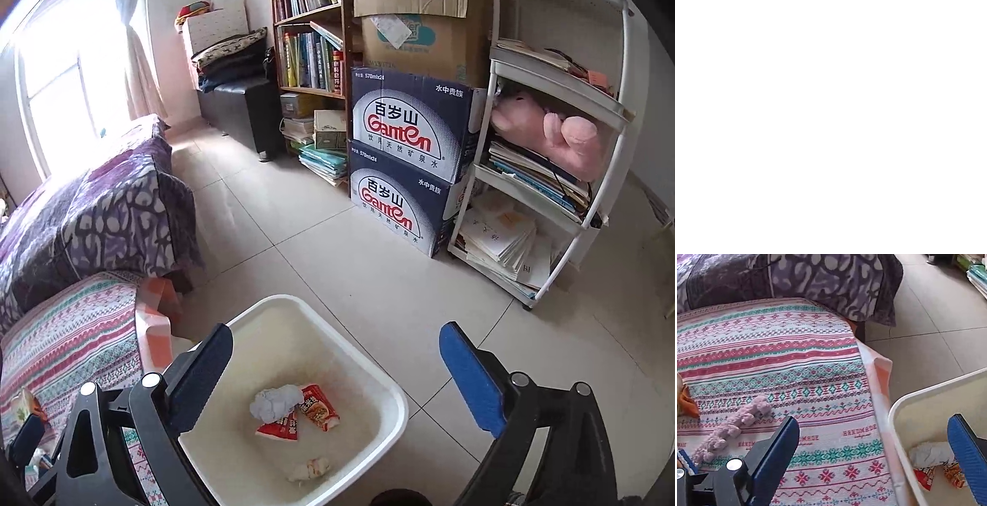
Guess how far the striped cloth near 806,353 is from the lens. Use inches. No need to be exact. 14
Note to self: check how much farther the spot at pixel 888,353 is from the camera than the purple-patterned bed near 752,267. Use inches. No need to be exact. 8
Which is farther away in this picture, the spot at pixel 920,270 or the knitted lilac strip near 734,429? spot at pixel 920,270
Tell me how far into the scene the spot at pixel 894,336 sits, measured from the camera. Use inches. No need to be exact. 29
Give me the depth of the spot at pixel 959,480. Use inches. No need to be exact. 15
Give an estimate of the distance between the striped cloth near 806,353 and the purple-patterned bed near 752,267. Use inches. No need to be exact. 12
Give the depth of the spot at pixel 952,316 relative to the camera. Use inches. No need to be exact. 30
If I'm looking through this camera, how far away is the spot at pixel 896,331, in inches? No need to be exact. 29
